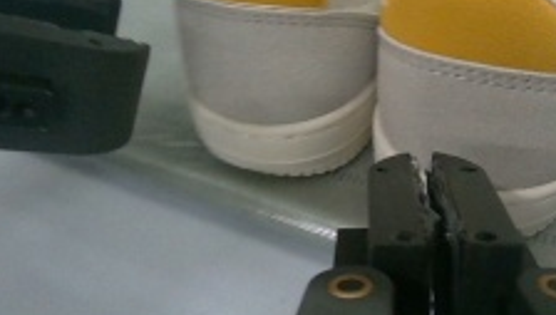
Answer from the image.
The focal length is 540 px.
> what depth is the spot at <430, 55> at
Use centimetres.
About 9.2 cm.
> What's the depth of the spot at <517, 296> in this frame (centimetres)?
About 6.4 cm.
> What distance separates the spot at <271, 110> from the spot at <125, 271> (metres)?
About 0.061 m.
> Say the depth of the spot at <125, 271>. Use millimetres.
About 160 mm.
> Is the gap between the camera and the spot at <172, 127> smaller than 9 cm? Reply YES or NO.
NO.
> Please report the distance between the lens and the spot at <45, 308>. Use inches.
About 6.2 in.
